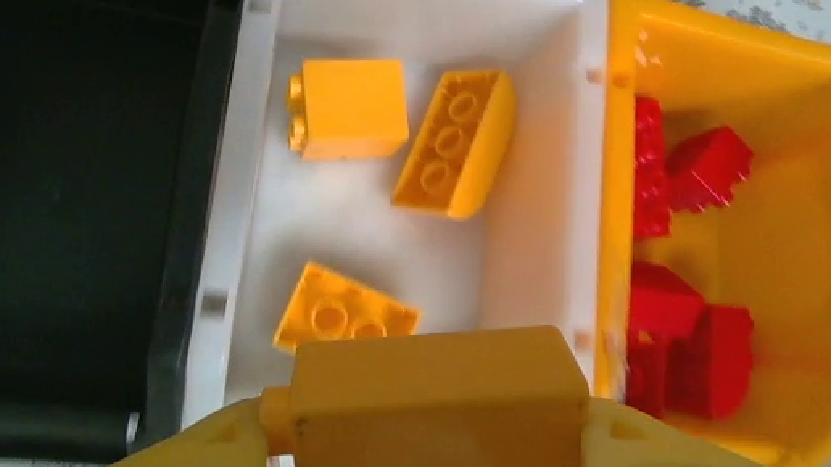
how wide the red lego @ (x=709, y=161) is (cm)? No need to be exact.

Around 4 cm.

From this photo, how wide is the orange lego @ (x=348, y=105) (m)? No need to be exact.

Around 0.04 m.

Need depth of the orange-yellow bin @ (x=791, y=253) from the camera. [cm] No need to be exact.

Around 26 cm.

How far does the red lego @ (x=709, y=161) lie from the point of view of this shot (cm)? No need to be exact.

Around 27 cm.

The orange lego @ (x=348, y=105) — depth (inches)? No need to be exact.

Around 9 in.

